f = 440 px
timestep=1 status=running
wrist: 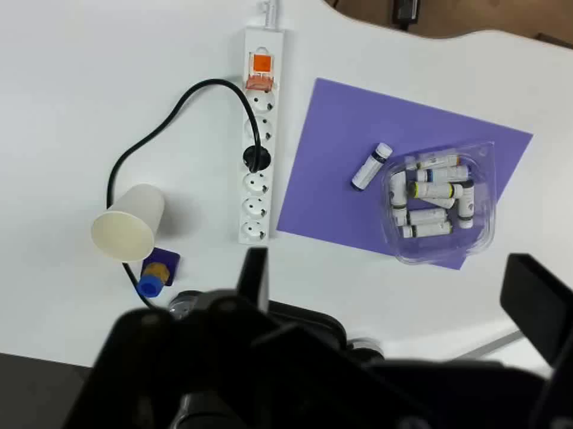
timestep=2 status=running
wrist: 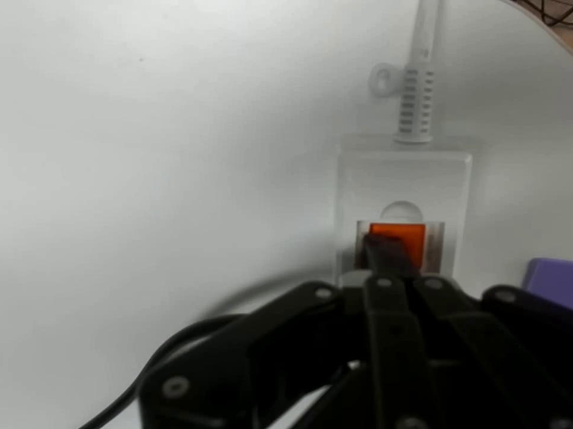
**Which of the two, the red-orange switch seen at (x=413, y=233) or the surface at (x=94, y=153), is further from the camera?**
the surface at (x=94, y=153)

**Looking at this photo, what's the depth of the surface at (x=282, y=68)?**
about 18.7 cm

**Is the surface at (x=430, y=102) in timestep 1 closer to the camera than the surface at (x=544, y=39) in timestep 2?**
no

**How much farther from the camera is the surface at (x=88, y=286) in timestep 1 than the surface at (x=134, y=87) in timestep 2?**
61.7 cm

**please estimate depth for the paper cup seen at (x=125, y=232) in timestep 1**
about 60.0 cm

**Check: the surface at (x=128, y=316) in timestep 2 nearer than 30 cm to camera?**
yes

